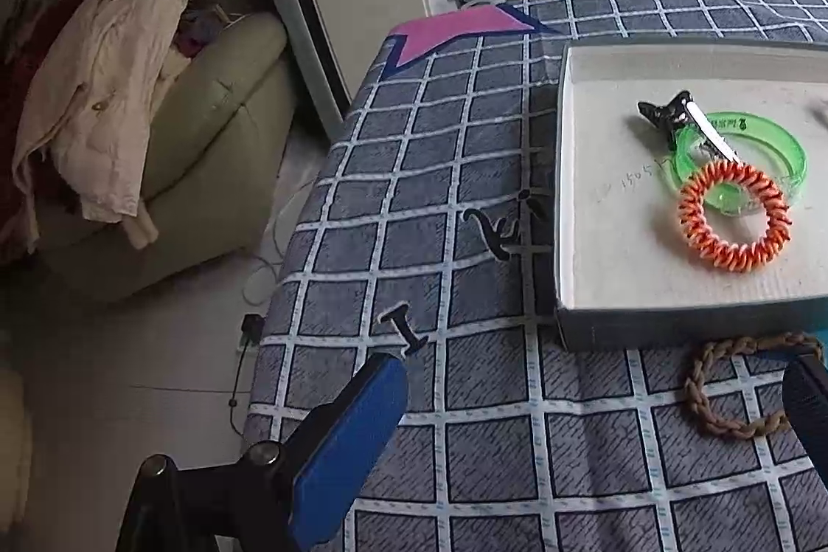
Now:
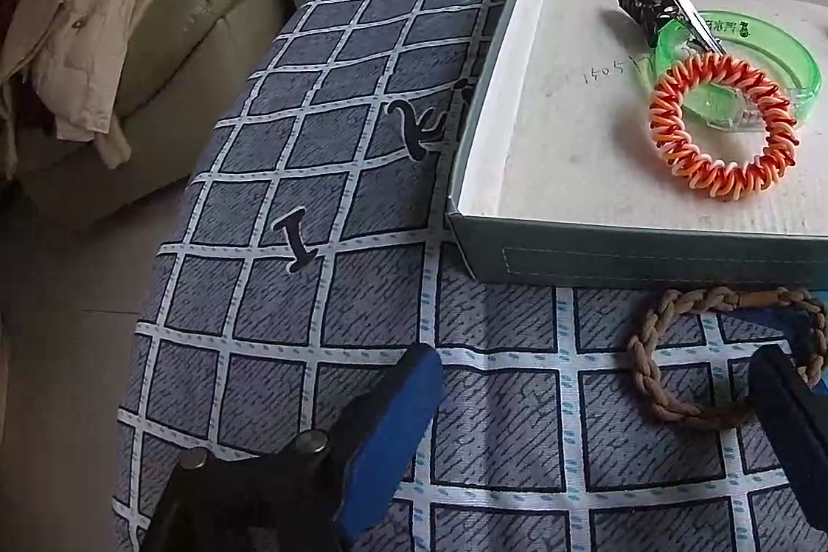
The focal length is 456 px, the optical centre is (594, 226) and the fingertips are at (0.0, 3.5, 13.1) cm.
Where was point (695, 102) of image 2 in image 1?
[711, 197]
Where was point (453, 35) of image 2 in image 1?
[505, 146]
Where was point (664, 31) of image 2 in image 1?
[681, 137]
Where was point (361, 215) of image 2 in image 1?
[462, 307]
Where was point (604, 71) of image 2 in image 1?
[637, 176]
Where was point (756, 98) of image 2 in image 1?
[758, 191]
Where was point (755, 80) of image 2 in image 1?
[756, 178]
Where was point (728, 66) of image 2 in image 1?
[735, 169]
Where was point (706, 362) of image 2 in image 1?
[739, 390]
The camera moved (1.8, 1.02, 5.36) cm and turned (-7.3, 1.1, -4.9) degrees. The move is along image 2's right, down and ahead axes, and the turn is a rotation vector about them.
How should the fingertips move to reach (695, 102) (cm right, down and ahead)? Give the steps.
In image 1: (711, 197)
Lens distortion: too large to triangulate
Estimated depth ≈ 16.9 cm
Right of the camera ≈ 3.9 cm
Down from the camera ≈ -4.8 cm
Offset = (right, down, depth) - fingertips = (3.9, -4.8, 16.9) - (0.0, 3.5, 13.1) = (3.9, -8.3, 3.8) cm
Would the fingertips close on that exact spot? no
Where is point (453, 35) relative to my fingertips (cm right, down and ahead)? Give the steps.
In image 1: (505, 146)
Lens distortion: too large to triangulate
Estimated depth ≈ 21.2 cm
Right of the camera ≈ -7.2 cm
Down from the camera ≈ -9.9 cm
Offset = (right, down, depth) - fingertips = (-7.2, -9.9, 21.2) - (0.0, 3.5, 13.1) = (-7.2, -13.4, 8.1) cm
Would the fingertips close on that exact spot? no
